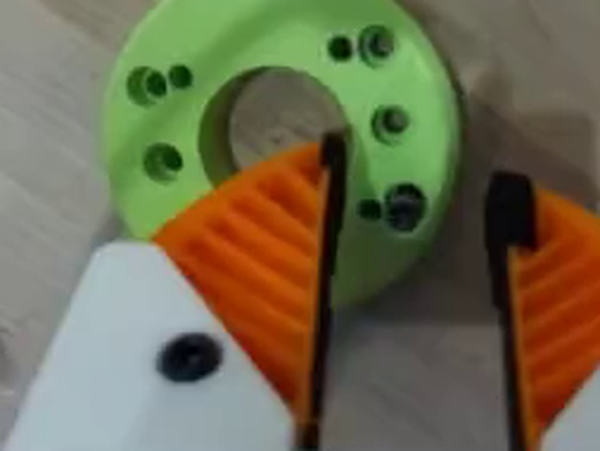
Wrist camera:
The front-to-back separation from the point at <288, 342> back to the point at <461, 366> is 8.5 cm.
Looking through the camera, the point at <162, 91> is about 22.1 cm away.
The segment joining the point at <288, 342> and the point at <461, 366> has a length of 9.8 cm.
